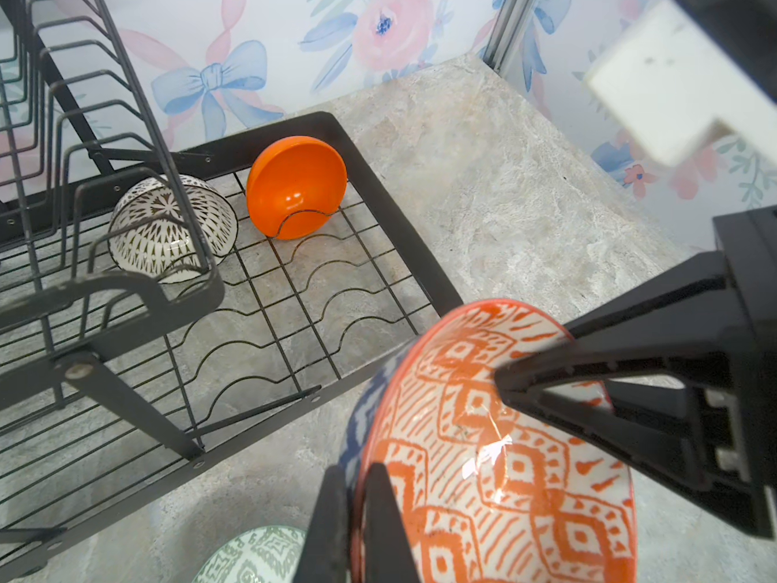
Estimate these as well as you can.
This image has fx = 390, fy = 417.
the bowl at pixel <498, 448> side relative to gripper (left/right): right
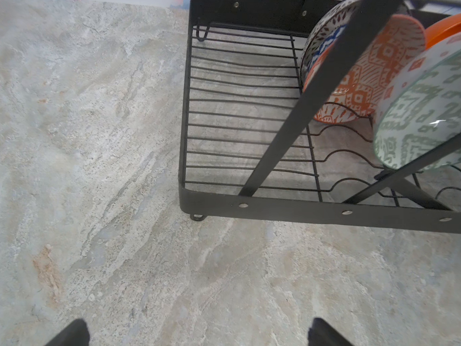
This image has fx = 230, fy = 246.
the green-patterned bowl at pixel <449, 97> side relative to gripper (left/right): right
